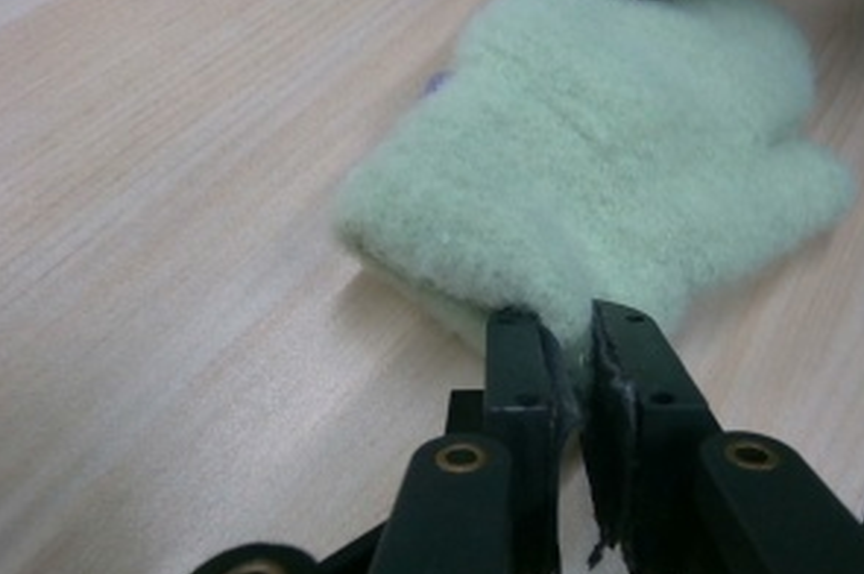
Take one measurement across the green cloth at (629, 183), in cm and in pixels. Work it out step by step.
True span ≈ 6.5 cm
Edge pixels: (458, 47), (745, 275)
Apparent span = √((745 − 458)² + (275 − 47)²) = 367 px
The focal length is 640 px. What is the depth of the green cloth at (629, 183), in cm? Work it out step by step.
Distance = focal length × true span ÷ apparent span = 640 × 6.5 ÷ 367 = 11.3 cm
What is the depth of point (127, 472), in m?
0.096
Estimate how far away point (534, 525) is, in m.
0.071
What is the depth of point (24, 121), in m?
0.117
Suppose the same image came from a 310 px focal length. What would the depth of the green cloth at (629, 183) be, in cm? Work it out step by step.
Distance = focal length × true span ÷ apparent span = 310 × 6.5 ÷ 367 = 5.5 cm
